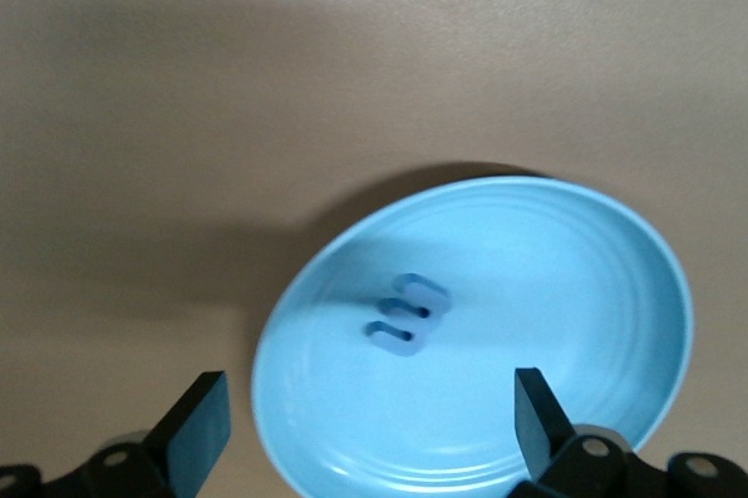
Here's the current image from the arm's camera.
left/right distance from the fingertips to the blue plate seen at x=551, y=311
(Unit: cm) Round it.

8 cm to the right

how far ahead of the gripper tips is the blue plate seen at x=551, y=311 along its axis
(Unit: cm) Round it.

7 cm

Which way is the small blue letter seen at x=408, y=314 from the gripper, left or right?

right

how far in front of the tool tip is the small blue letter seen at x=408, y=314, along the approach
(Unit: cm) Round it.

5 cm

